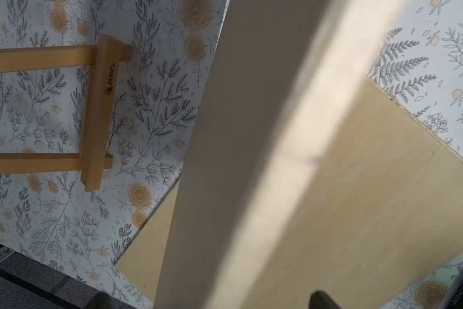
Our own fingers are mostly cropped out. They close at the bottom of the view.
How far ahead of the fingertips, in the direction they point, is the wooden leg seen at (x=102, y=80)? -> 264 millimeters
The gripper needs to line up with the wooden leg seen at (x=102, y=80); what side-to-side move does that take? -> Left: 122 millimeters
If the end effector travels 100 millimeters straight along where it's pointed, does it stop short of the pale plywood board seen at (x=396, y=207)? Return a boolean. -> True
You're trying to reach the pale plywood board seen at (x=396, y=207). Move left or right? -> Right
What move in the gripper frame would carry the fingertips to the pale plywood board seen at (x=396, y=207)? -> Right: 216 millimeters, down: 123 millimeters, forward: 197 millimeters
